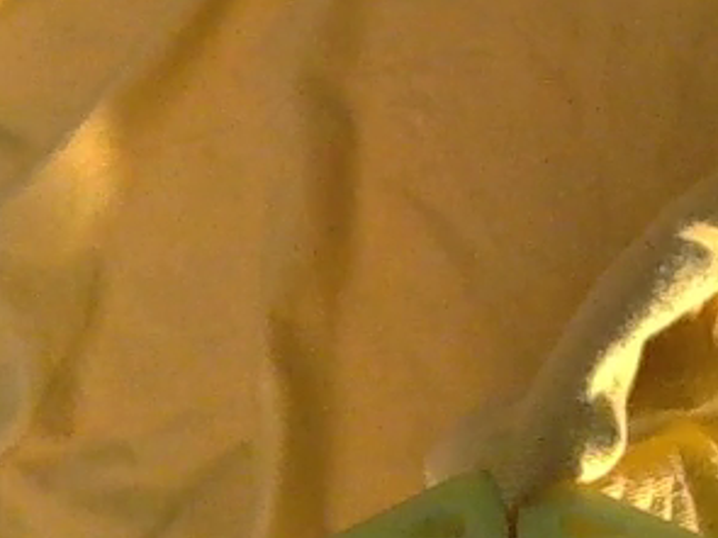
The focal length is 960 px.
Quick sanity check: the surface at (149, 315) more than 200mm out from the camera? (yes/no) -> yes
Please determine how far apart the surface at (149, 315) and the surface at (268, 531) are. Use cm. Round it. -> About 8cm.
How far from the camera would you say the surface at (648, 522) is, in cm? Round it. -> That's 8cm.
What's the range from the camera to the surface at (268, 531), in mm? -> Its depth is about 306mm.
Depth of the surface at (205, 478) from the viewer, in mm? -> 319mm, roughly.
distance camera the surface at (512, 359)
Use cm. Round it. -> Roughly 28cm.
